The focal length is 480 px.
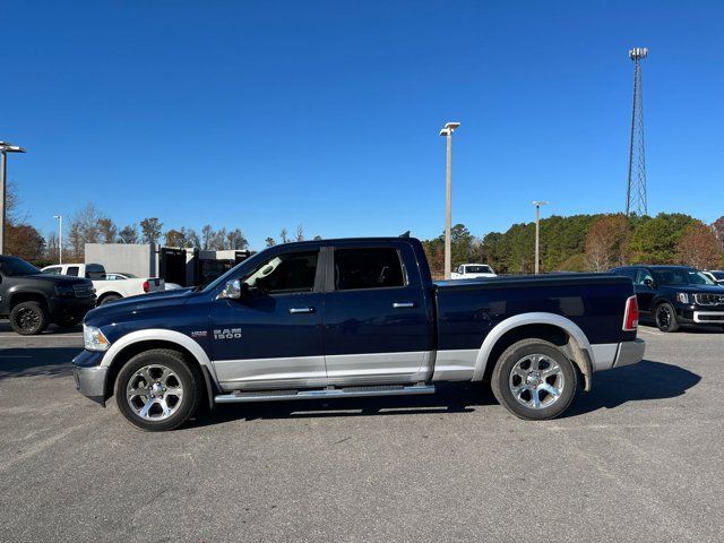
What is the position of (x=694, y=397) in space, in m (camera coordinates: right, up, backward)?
(4.06, -1.54, -5.86)

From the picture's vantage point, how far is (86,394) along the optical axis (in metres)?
4.74

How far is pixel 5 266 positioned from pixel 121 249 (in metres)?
17.2

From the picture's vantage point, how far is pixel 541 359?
5023 mm

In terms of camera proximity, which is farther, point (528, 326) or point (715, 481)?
point (528, 326)

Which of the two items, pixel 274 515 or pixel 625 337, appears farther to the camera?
pixel 625 337

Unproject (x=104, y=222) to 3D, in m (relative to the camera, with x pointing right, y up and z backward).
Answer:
(-27.35, 5.23, -51.00)

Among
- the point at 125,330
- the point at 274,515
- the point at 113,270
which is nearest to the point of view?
the point at 274,515

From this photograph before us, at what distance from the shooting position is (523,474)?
3.76 m

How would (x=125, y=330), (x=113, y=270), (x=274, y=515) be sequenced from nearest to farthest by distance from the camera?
(x=274, y=515)
(x=125, y=330)
(x=113, y=270)

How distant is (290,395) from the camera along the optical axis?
4.75 meters

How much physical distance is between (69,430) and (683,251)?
2131 inches

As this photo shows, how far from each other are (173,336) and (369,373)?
1.98 m

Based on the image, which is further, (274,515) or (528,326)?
(528,326)

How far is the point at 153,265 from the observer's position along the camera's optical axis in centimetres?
2820

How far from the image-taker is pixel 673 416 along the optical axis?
5.14 m

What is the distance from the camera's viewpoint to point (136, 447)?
4402mm

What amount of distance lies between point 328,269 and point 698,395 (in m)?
4.87

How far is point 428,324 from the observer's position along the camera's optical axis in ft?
16.1

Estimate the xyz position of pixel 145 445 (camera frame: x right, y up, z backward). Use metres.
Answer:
(-2.01, -1.61, -4.45)

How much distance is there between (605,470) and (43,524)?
4.07 m

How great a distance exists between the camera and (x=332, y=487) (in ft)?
11.7

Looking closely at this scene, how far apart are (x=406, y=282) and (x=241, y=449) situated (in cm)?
228
